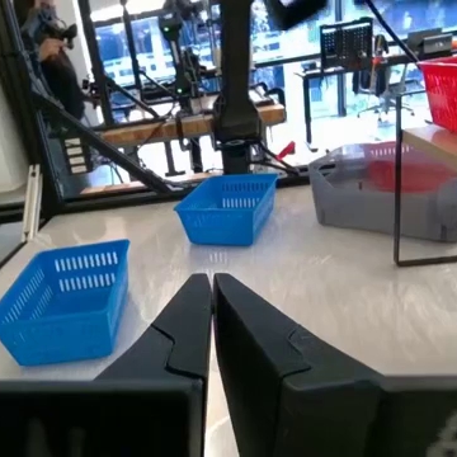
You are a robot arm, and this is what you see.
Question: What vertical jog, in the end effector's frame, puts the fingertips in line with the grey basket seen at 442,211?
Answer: Down: 8.7 cm.

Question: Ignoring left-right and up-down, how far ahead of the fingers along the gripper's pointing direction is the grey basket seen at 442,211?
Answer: 33.9 cm.

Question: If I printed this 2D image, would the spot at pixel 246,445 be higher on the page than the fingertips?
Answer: No.

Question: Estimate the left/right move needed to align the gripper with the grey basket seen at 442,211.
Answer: Right: 28.0 cm.

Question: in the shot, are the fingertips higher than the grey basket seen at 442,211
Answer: No.

